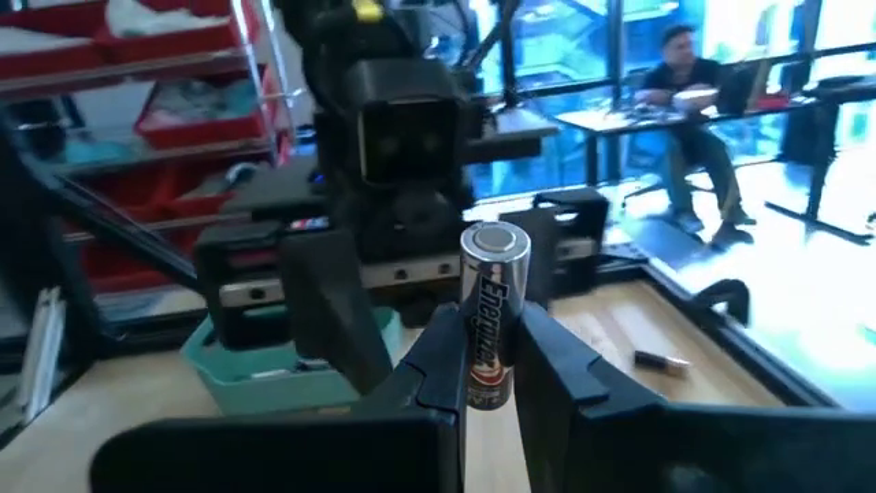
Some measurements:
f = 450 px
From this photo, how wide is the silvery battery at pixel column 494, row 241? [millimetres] 12 millimetres
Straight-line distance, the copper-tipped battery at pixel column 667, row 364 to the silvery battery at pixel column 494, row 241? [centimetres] 39.6 centimetres
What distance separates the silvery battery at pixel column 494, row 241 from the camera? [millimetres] 91 millimetres
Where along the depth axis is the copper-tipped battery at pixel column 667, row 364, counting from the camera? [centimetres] 41.5 centimetres
